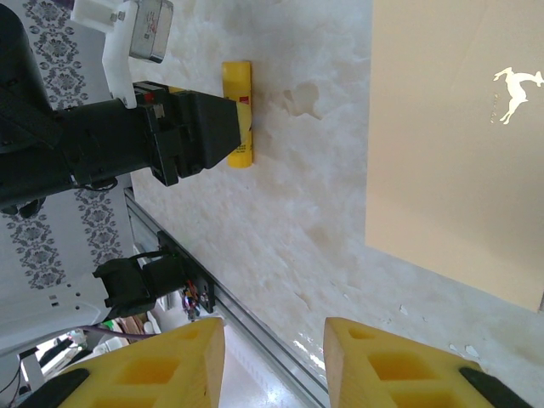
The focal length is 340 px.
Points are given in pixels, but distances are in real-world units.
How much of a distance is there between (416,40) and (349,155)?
85 mm

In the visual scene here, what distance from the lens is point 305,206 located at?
0.972ft

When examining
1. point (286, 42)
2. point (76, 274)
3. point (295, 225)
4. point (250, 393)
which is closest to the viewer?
point (286, 42)

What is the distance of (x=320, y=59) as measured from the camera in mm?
239

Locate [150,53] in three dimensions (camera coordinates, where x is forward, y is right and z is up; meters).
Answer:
(0.235, -0.087, 0.110)

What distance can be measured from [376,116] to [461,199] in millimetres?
72

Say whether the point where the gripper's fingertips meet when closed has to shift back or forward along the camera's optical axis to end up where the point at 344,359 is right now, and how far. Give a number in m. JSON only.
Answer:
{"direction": "back", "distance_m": 0.023}

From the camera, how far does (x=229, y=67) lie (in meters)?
0.292

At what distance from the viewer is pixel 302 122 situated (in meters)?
0.270

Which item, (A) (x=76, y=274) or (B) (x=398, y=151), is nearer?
(B) (x=398, y=151)

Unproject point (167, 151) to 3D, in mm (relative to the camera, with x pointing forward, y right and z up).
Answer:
(240, -75, 40)

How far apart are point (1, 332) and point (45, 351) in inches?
38.26

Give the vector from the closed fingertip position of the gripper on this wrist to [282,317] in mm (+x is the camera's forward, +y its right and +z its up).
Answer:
(287, 11, -90)

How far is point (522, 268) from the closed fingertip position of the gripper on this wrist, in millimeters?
152

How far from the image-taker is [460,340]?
0.213m

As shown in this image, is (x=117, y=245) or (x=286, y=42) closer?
(x=286, y=42)

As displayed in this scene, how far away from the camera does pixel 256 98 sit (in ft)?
1.011

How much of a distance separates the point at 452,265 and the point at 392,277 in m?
0.049

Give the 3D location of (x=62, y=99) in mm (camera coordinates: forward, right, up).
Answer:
(656, -416, 215)

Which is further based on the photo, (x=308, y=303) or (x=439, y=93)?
(x=308, y=303)

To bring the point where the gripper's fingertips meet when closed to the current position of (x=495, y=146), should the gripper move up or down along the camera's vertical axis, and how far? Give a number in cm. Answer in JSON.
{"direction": "up", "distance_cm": 6.6}

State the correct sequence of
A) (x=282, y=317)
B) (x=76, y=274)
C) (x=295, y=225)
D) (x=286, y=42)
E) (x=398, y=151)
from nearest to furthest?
1. (x=398, y=151)
2. (x=286, y=42)
3. (x=295, y=225)
4. (x=282, y=317)
5. (x=76, y=274)

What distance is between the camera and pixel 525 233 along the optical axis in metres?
0.166

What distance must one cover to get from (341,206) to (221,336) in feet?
0.622

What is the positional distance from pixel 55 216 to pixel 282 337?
59.8cm

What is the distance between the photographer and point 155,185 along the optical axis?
0.605 m

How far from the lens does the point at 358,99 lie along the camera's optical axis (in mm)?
223
